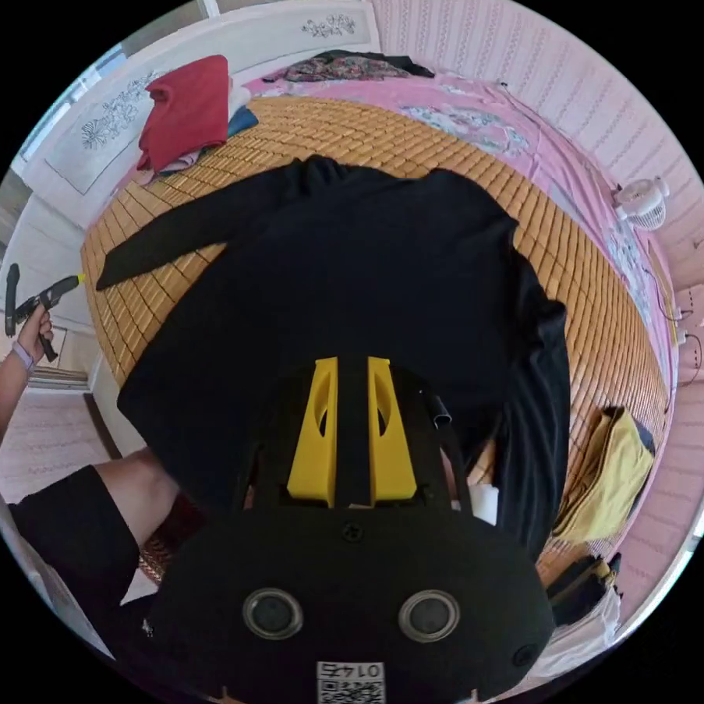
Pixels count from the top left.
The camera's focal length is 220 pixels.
The depth at the surface at x=529, y=350 is 21.2 centimetres.
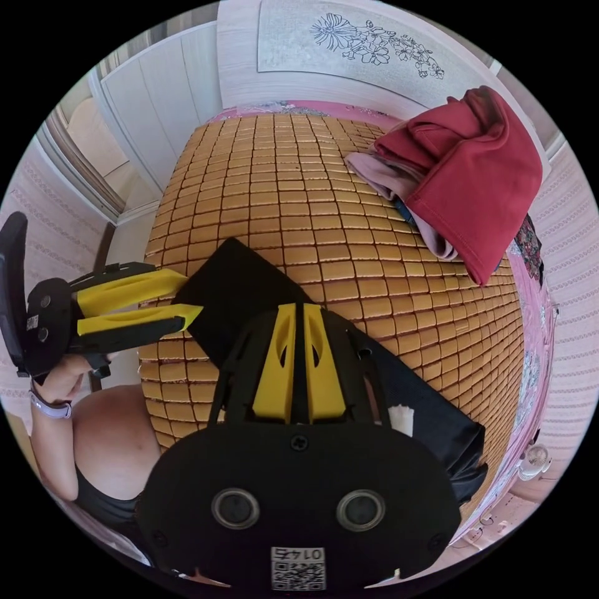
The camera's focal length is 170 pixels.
The depth at the surface at x=269, y=302 is 16.4 centimetres.
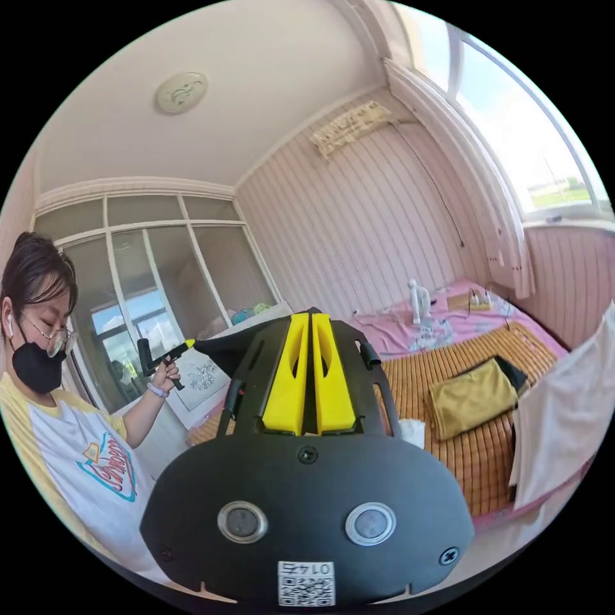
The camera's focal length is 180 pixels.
The depth at the surface at x=261, y=258 is 252.3 centimetres.
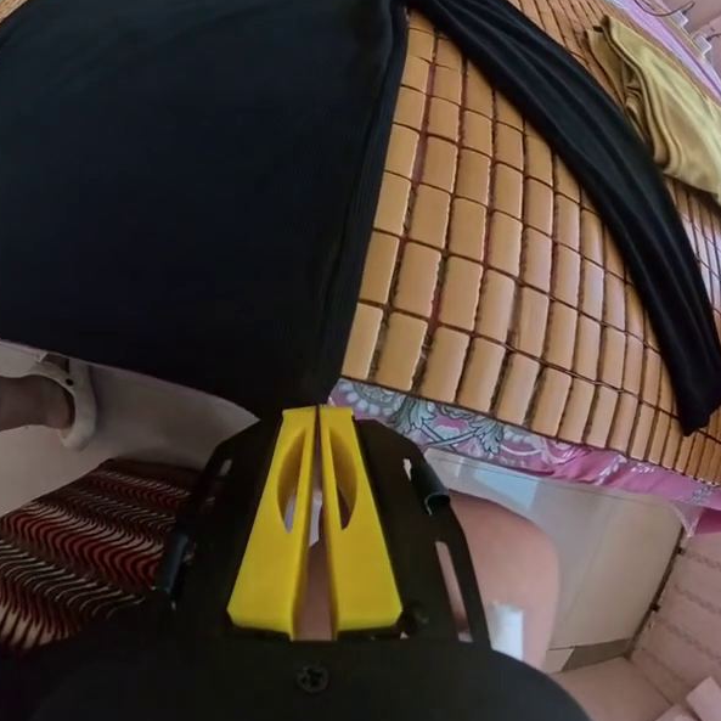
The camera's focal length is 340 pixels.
The depth at the surface at x=597, y=435 is 19.2 centimetres.
